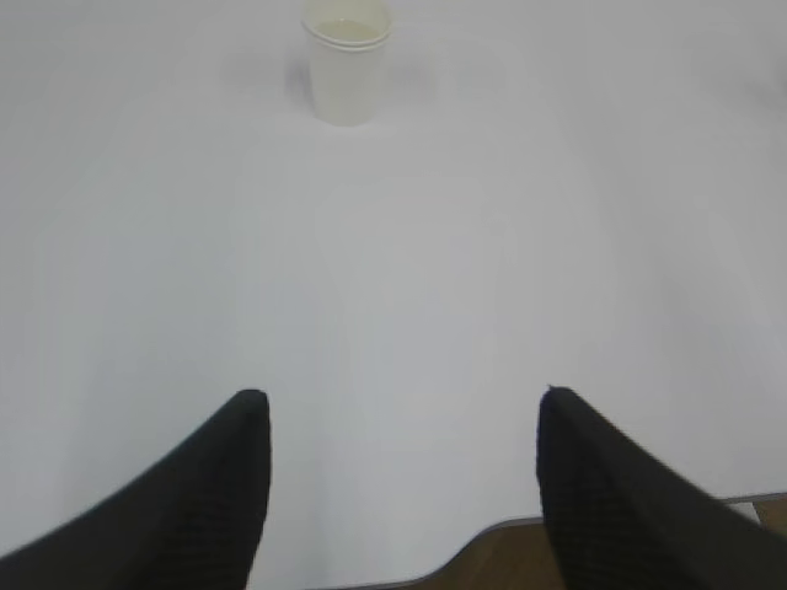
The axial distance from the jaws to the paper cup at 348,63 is 38.3 centimetres.
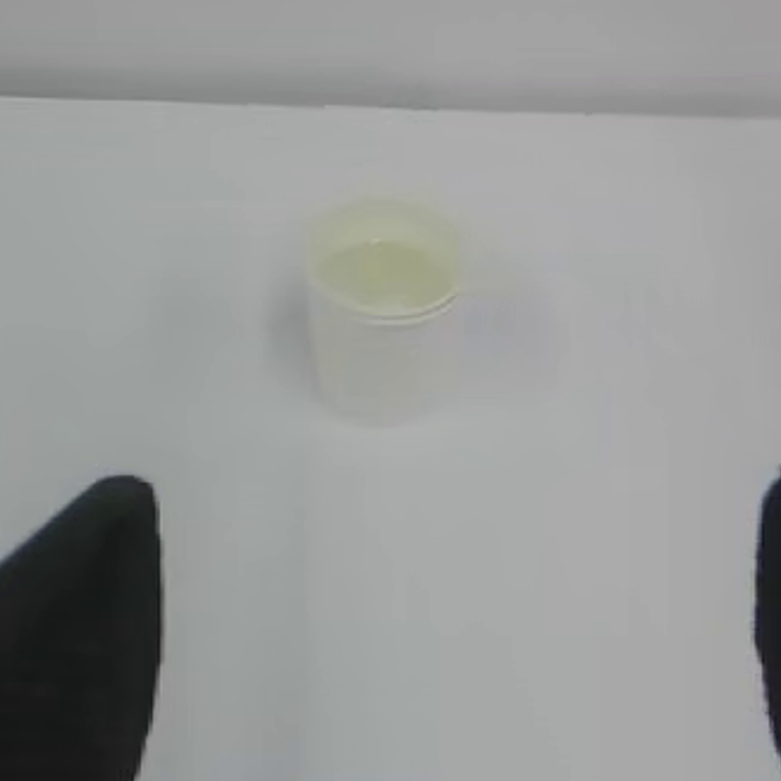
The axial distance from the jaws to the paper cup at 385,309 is 32.4 centimetres.
